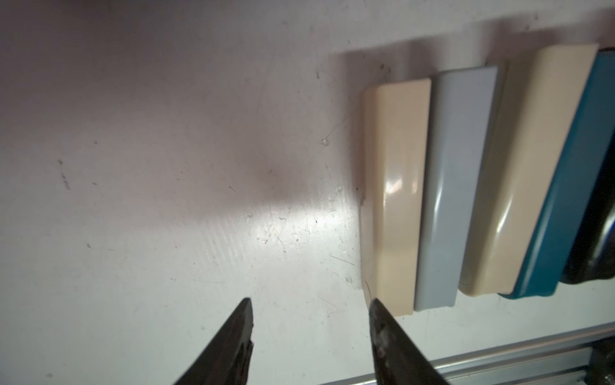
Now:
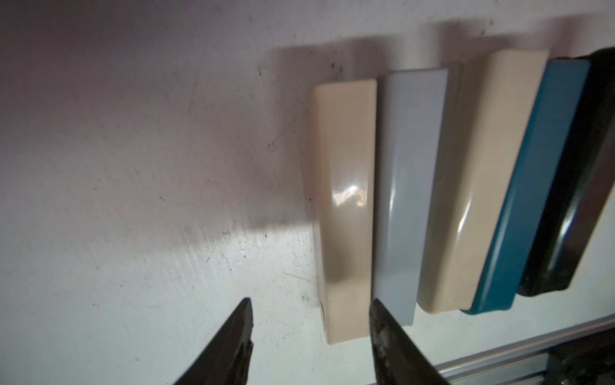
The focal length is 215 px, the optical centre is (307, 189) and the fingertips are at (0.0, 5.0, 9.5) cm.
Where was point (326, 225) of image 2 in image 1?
[378, 212]
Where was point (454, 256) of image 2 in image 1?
[495, 243]
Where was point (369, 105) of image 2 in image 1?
[423, 103]
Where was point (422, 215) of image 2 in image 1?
[467, 204]
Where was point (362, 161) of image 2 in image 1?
[414, 155]
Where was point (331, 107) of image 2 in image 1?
[390, 107]
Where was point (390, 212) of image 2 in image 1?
[437, 202]
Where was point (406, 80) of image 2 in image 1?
[459, 78]
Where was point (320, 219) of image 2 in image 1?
[371, 209]
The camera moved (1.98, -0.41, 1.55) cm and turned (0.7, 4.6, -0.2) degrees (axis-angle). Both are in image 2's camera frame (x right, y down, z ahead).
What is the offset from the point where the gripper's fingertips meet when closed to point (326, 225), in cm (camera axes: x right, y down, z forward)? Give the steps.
Match in image 1: (378, 212)
Lens distortion: small
With the camera's turn undone = (378, 212) rotated by (-0.7, -4.6, 0.2) degrees = (359, 214)
Parallax in x = 359 - 326 = 33 px
Pixels from centre = 359 - 307 = 52 px
Depth = (focal length × move right - pixels from centre × move ahead) / parallax = (215 × 1.98 - 52 × 1.55) / 33 = (425.7 - 80.6) / 33 = 345.1 / 33 = 10.5 cm
Right of the camera ≈ 0.9 cm
Down from the camera ≈ 1.6 cm
Offset = (right, down, depth) - fingertips = (0.9, 1.6, 10.5) - (0.0, 5.0, 9.5) = (0.9, -3.4, 1.0) cm
Would the fingertips close on that exact spot? no
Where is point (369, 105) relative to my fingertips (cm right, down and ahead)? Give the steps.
Match in image 1: (423, 103)
Lens distortion: small
With the camera's turn undone = (423, 103) rotated by (-0.7, -4.6, 0.2) degrees = (401, 110)
Parallax in x = 401 - 369 = 32 px
Pixels from centre = 401 - 307 = 94 px
Depth = (focal length × move right - pixels from centre × move ahead) / parallax = (215 × 1.98 - 94 × 1.55) / 32 = (425.7 - 145.7) / 32 = 280 / 32 = 8.8 cm
Right of the camera ≈ 2.5 cm
Down from the camera ≈ -3.2 cm
Offset = (right, down, depth) - fingertips = (2.5, -3.2, 8.8) - (0.0, 5.0, 9.5) = (2.5, -8.2, -0.7) cm
Would the fingertips close on that exact spot? no
